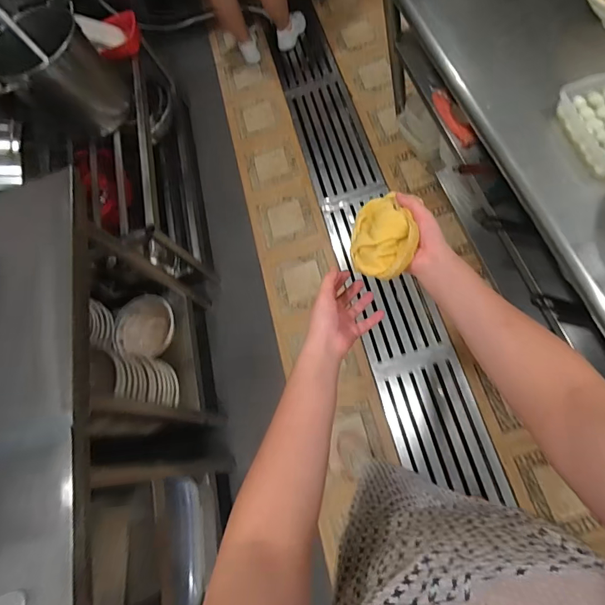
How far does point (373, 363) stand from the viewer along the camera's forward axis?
4.916 feet

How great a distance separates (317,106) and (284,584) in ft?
6.408

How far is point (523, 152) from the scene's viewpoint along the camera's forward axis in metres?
0.731

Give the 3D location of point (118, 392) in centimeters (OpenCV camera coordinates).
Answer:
(-44.9, 21.5, 111.8)

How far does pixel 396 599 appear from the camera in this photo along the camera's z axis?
0.328m

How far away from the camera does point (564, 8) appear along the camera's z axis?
836 mm

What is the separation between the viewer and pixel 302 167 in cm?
183.9

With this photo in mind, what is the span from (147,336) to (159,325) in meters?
0.052

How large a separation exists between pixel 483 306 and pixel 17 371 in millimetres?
892

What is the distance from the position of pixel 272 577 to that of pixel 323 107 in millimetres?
1938

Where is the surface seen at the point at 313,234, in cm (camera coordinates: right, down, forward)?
(5.5, -29.1, 172.8)

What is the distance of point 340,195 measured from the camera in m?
1.723

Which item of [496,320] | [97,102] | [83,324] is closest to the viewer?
[496,320]

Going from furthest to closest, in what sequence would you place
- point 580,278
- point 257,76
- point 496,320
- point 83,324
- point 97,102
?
point 257,76, point 97,102, point 83,324, point 580,278, point 496,320

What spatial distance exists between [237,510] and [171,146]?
1734mm

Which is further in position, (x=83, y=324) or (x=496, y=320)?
(x=83, y=324)

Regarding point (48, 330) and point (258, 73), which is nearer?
point (48, 330)

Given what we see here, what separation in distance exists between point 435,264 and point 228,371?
4.203ft

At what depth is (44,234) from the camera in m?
1.050

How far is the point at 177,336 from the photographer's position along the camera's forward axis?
1483mm

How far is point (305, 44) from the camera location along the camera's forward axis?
208.4 centimetres

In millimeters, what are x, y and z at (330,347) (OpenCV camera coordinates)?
(37, 52, 516)

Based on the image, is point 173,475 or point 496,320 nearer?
point 496,320
